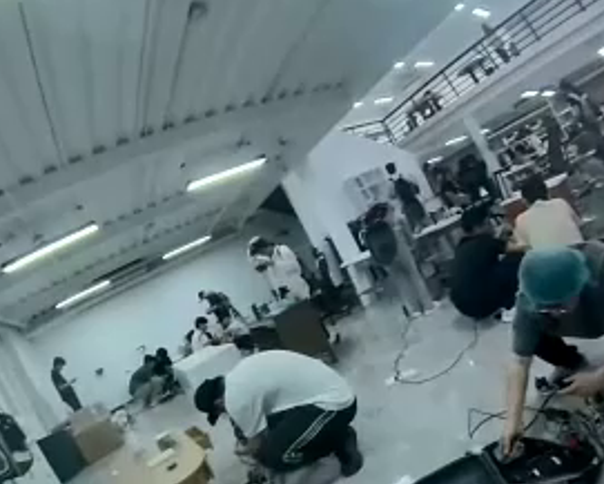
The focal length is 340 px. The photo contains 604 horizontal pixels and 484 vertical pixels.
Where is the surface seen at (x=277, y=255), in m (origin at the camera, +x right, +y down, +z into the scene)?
(-0.272, 0.145, 3.901)

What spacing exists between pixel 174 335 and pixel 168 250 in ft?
4.563

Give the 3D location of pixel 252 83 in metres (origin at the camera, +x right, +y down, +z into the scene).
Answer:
(-0.430, -1.615, 3.445)

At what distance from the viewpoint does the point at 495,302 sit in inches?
101.92

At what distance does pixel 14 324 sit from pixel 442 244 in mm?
6252

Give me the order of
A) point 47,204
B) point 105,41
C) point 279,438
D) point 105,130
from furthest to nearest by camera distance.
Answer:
point 47,204 → point 105,130 → point 105,41 → point 279,438

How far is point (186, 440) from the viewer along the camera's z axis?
1646 mm

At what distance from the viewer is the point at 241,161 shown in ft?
15.100

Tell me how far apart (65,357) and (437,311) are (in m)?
5.228

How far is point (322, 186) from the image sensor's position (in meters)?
5.735

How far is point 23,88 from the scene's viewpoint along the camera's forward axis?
1707mm

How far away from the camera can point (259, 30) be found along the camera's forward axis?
2.733 meters

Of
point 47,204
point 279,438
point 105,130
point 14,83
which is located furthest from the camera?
point 47,204

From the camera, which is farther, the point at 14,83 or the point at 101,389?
the point at 101,389

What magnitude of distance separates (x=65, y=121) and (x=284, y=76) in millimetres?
2252

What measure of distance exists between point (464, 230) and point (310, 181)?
3.150 meters

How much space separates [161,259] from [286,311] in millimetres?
2854

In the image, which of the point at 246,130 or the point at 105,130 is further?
the point at 246,130

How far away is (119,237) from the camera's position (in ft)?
15.007

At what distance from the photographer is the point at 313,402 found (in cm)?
148.0

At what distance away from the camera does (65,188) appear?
102.64 inches

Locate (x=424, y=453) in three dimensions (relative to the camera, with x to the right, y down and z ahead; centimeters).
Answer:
(65.4, 97.3, 144.8)

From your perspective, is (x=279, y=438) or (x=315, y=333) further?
(x=315, y=333)
